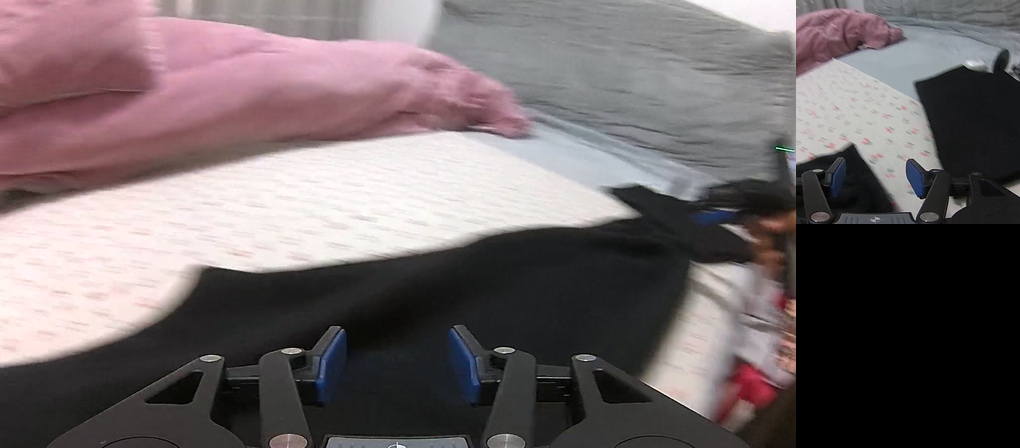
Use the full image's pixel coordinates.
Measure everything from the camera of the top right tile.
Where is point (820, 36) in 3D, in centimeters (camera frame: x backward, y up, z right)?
(-67.0, 32.1, -35.4)

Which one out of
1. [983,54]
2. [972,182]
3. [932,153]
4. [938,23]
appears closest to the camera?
[972,182]

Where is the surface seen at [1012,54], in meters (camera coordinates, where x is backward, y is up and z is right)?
(-0.529, 0.188, 0.355)

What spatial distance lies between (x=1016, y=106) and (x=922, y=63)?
0.335 m

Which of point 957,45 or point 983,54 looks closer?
point 983,54

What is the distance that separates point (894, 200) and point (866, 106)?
0.743ft

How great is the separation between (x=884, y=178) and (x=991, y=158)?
13.7 centimetres

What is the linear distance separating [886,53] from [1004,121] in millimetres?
518

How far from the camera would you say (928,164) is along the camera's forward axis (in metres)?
0.239

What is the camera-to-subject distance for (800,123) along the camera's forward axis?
0.356 m

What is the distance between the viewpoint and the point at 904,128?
30.9 cm

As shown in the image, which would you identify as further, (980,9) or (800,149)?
(980,9)

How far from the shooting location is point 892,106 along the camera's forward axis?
1.210ft

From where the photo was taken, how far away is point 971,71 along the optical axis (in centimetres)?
41.2

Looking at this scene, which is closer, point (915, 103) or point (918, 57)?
point (915, 103)

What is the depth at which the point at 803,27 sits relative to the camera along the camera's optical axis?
25.57 inches

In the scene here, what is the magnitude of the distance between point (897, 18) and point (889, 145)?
3.602ft

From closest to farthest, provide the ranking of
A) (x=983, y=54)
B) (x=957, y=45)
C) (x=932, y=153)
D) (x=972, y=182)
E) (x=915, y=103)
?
(x=972, y=182) → (x=932, y=153) → (x=915, y=103) → (x=983, y=54) → (x=957, y=45)

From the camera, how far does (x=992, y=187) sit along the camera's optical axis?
79mm

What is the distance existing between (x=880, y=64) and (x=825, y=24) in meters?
0.384

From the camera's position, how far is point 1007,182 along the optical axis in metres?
0.188

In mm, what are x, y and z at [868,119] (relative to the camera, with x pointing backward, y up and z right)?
(-341, -14, -74)

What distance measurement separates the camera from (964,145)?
9.28 inches
